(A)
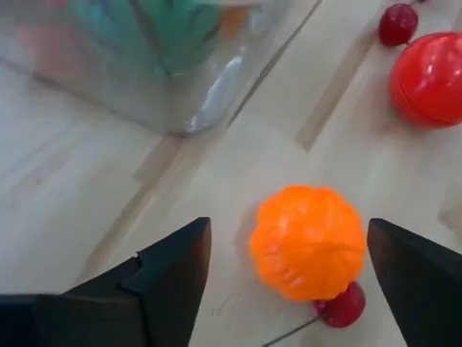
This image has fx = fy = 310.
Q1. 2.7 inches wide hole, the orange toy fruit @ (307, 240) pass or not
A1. Yes

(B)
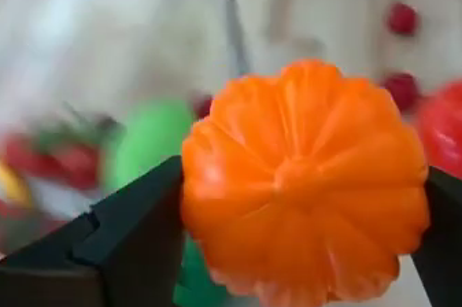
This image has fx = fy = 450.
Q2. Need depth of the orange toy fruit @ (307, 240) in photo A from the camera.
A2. Approx. 5.0 inches

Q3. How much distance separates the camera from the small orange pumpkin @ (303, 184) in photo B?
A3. Approx. 3.0 inches

